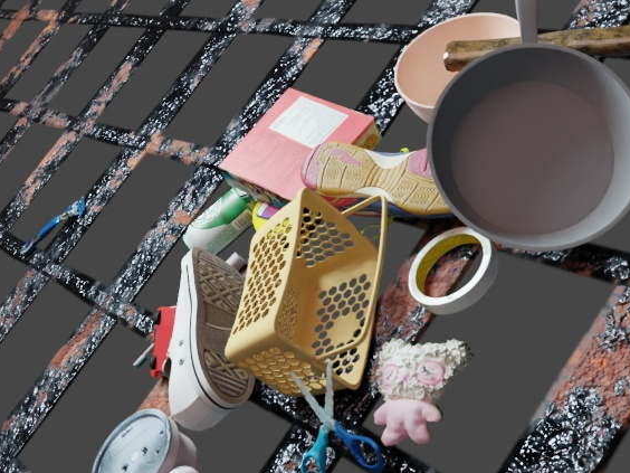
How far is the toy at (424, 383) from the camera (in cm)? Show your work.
Opposite edges: (421, 343), (421, 444)
True size ≈ 9.3 cm
Size in the image = 444 - 343 = 101 px
Focal length ≈ 1020 px
Distance = focal length * true size / size in the image = 1020 * 9.3 / 101 = 93.9 cm
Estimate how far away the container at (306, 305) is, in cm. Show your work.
Opposite edges: (323, 197), (285, 395)
True size ≈ 20.2 cm
Size in the image = sqrt((323 - 285)^2 + (395 - 197)^2) = 202 px
Distance = focal length * true size / size in the image = 1020 * 20.2 / 202 = 102.0 cm
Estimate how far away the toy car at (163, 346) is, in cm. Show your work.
Opposite edges: (167, 306), (156, 377)
True size ≈ 8.6 cm
Size in the image = sqrt((167 - 156)^2 + (377 - 306)^2) = 72 px
Distance = focal length * true size / size in the image = 1020 * 8.6 / 72 = 121.8 cm
